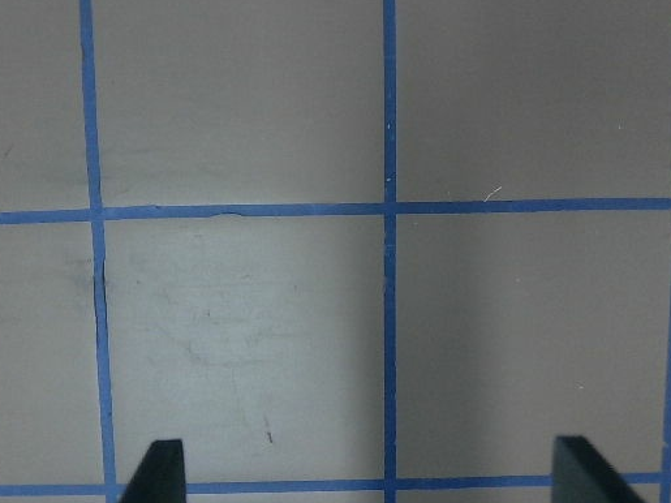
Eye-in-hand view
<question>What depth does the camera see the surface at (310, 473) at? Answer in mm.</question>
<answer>524</answer>
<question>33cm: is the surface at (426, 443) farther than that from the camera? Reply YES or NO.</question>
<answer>YES</answer>
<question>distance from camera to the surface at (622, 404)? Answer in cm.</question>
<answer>52.5</answer>
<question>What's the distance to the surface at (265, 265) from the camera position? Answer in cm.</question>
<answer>49.8</answer>
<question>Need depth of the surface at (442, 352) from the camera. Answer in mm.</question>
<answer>513</answer>
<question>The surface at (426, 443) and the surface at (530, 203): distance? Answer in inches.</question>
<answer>8.7</answer>
